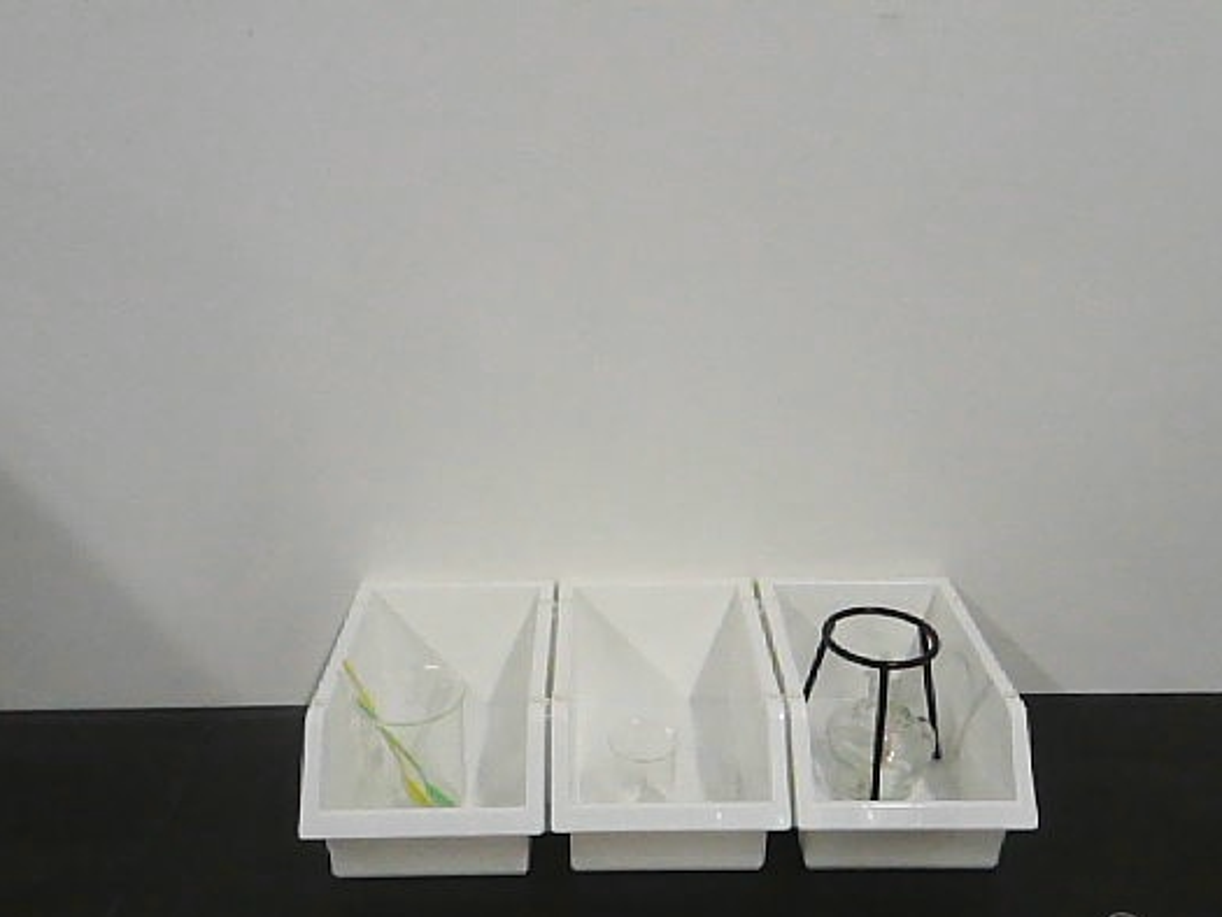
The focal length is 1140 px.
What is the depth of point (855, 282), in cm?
82.3
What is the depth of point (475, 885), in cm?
76.3
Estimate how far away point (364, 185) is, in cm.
78.9
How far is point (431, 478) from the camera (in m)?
0.87
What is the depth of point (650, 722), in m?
0.93
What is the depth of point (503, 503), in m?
0.89
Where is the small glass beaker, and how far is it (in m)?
(643, 752), 0.879 m
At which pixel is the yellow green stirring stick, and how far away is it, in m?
(422, 792), 0.830 m
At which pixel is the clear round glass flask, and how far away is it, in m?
(906, 757), 0.875 m
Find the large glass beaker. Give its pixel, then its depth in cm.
(403, 718), 92.8 cm
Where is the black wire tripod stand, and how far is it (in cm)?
(827, 643), 91.8 cm
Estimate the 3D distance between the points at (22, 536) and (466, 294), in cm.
40.3
